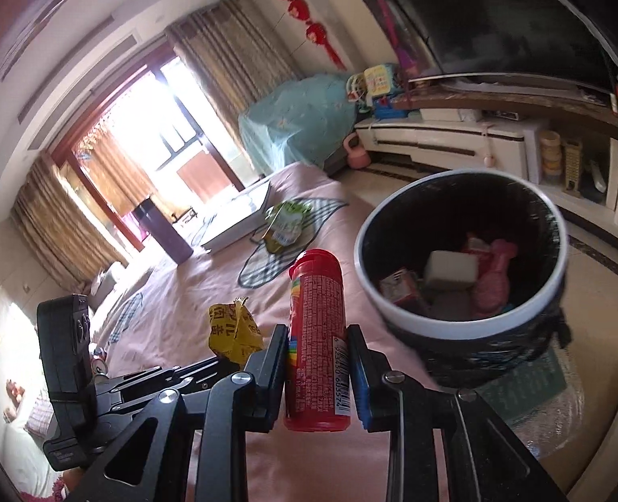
Query: whether point (317, 163) is farther from the viewer than point (151, 87)
(A) No (B) Yes
Result: A
Query: What distance is point (314, 389) from the camera at?
(A) 0.09 meters (B) 0.18 meters
Result: A
Query: In terms of distance to the camera, which is greater: point (305, 205) or point (194, 81)?
(A) point (194, 81) (B) point (305, 205)
Result: A
Query: Tell me the distance from the viewpoint to point (258, 92).
(A) 1.39 meters (B) 0.91 meters (C) 3.22 meters (D) 2.12 meters
Result: D
